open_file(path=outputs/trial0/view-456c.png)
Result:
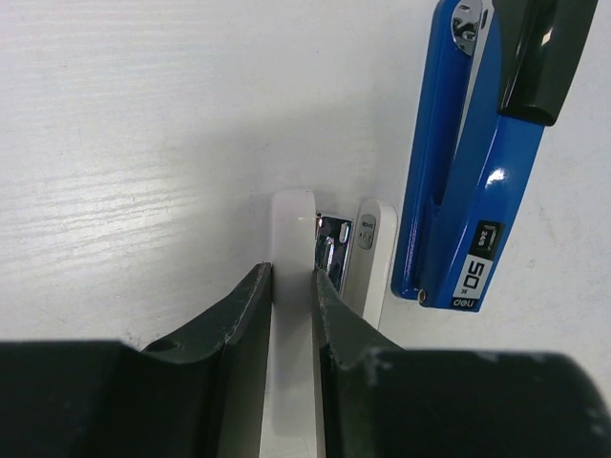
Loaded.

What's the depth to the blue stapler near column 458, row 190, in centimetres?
Close to 15.1 centimetres.
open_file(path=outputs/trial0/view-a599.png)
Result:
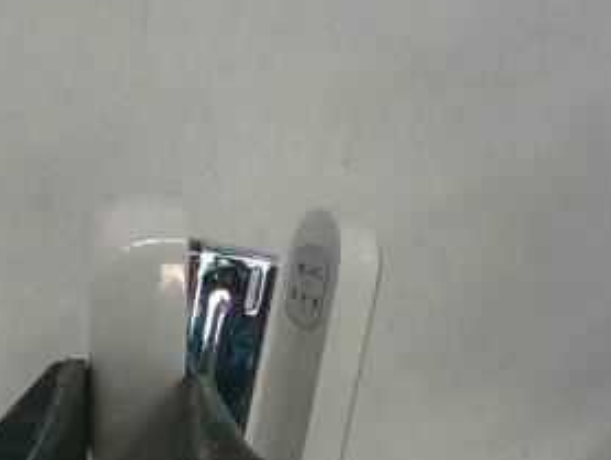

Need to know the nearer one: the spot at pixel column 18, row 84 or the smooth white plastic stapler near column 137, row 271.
That's the smooth white plastic stapler near column 137, row 271.
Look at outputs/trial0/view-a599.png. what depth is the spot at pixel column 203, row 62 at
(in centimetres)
Maybe 34.6 centimetres.
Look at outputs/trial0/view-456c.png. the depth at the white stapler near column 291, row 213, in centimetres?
It's roughly 13.9 centimetres from the lens.
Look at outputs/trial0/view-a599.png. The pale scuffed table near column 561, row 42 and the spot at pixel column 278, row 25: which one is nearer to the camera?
That would be the spot at pixel column 278, row 25.
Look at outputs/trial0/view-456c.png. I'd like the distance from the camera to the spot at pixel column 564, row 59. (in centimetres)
Depth: 12.9 centimetres.
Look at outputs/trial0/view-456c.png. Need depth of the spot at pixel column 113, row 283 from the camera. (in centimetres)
15.7 centimetres, roughly.
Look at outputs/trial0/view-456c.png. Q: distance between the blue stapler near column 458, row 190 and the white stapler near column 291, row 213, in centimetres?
Roughly 6.9 centimetres in a straight line.
